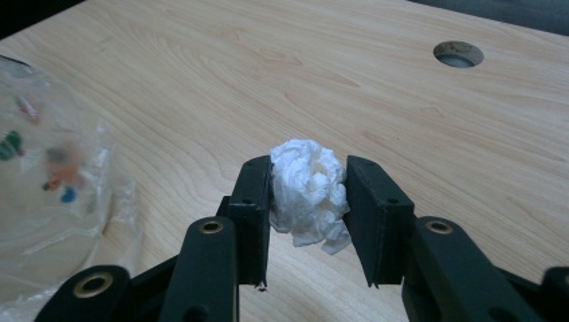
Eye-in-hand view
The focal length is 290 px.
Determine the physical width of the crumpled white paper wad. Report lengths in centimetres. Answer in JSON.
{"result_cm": 2.3}
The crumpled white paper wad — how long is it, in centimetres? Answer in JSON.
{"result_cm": 3.7}
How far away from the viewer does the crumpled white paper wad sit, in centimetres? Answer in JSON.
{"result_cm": 9.1}
